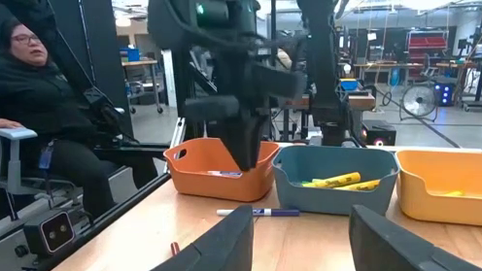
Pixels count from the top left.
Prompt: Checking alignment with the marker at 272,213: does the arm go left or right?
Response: left

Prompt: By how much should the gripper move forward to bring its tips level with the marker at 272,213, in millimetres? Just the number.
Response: 377

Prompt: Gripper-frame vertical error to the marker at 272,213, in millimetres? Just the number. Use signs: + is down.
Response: 188

